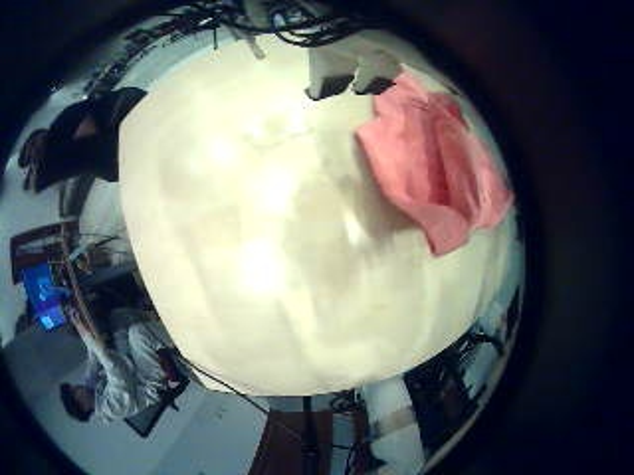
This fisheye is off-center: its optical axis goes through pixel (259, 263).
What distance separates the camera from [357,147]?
0.391ft

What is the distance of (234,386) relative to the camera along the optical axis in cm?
27.5

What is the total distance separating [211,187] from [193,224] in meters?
0.06

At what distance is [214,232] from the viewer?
19.1 cm

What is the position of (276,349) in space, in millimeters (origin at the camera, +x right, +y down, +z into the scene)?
(27, 137, 214)

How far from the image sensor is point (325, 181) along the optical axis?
140 millimetres

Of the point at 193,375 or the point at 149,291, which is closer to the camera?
the point at 149,291

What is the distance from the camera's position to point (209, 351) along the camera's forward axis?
25.8 centimetres

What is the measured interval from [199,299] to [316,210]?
0.21m

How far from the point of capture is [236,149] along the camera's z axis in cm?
15.5

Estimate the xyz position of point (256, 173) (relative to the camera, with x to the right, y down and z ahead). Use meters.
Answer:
(-0.003, -0.107, 0.158)

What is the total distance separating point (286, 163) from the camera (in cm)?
14.7

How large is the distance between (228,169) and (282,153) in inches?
2.68

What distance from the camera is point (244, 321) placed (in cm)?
21.4

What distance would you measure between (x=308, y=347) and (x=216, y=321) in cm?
15.0

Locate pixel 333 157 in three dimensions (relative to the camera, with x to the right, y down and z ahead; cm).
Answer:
(8.3, -11.8, 13.1)

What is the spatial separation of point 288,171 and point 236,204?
7.3cm

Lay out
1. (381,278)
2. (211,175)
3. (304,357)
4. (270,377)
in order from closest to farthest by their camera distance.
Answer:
(381,278) < (211,175) < (304,357) < (270,377)

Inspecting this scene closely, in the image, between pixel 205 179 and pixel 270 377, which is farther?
pixel 270 377

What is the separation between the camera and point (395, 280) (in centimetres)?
14.4

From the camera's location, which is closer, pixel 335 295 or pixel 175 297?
pixel 335 295

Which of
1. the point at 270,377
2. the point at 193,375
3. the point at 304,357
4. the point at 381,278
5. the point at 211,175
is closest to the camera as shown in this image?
the point at 381,278

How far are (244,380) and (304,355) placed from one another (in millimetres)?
154
